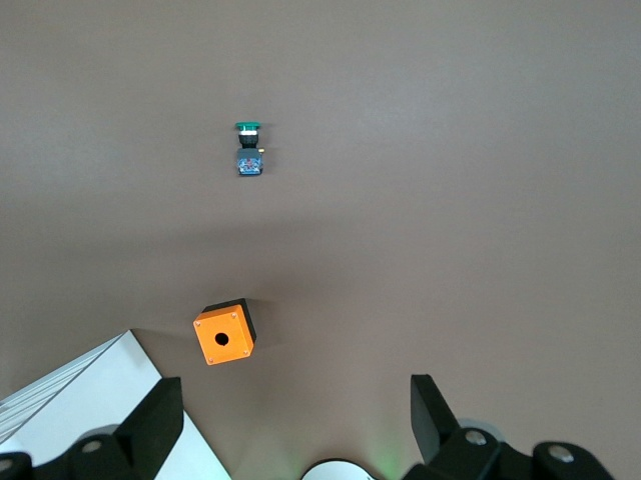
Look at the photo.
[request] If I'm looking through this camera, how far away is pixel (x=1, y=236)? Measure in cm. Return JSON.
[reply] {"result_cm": 64.1}
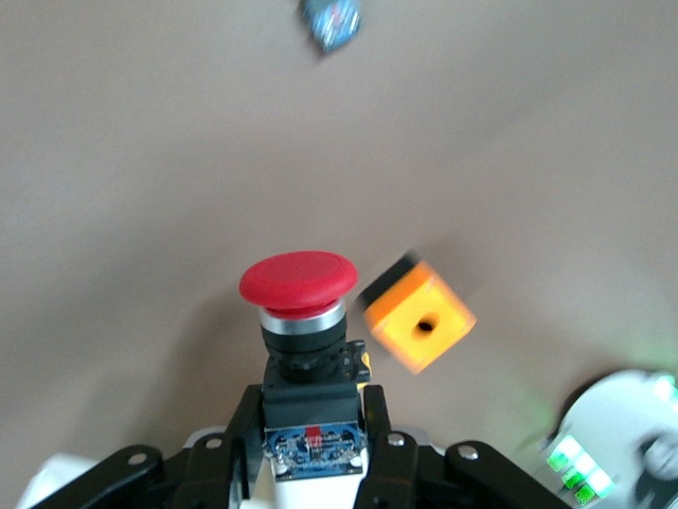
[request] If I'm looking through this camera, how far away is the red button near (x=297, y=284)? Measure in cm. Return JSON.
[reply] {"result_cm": 13.1}
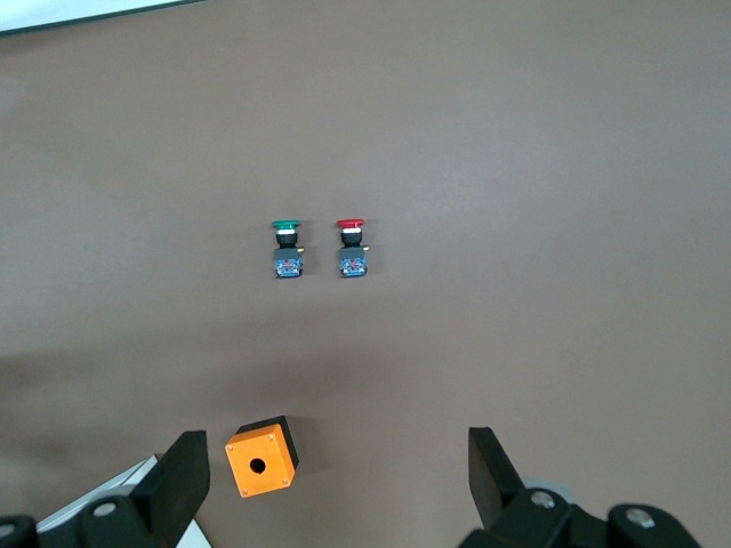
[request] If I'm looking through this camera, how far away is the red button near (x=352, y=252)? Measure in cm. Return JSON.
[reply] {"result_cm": 60.0}
